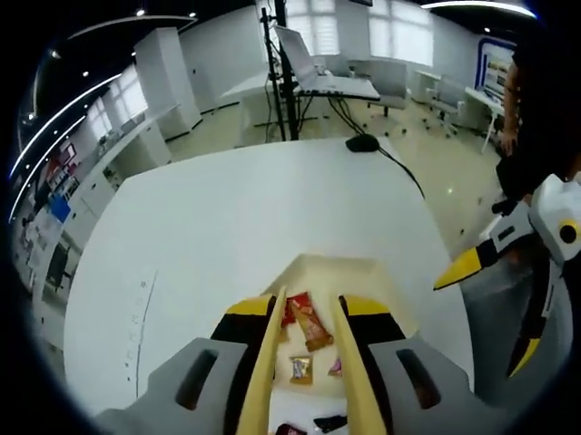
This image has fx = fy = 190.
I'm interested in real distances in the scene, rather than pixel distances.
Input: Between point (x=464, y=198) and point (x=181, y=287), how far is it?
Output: 201 centimetres.
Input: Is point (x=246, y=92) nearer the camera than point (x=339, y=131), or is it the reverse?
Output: Point (x=246, y=92).
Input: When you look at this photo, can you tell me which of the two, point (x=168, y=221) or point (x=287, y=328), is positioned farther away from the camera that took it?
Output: Point (x=168, y=221).
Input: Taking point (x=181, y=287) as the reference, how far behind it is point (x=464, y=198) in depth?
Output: 103 centimetres.
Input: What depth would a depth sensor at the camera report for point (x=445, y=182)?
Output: 146 centimetres.
